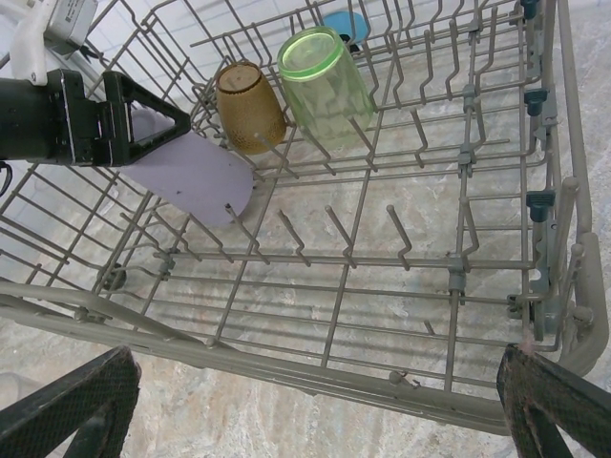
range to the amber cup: 15.7 inches
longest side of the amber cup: 3.8 inches
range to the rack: 11.9 inches
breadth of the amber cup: 2.5 inches
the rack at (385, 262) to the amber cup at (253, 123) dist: 8.2 inches
